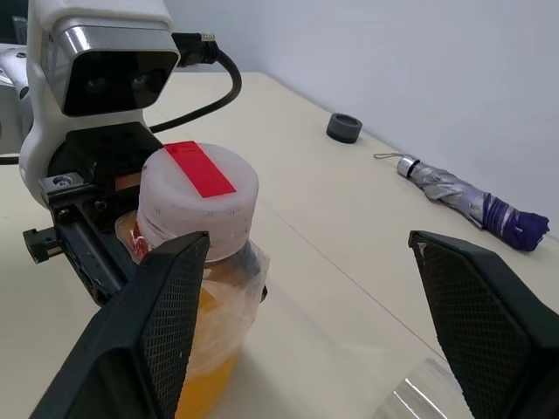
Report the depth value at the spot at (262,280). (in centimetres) About 15.5 centimetres from the camera.
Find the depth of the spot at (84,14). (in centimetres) Roughly 11.5 centimetres from the viewpoint.
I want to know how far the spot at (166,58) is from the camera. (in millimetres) The camera is 138 millimetres from the spot at (166,58).
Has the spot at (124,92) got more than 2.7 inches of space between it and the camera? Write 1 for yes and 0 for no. 1
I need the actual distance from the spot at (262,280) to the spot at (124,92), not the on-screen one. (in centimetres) Best guess: 9.9 centimetres.
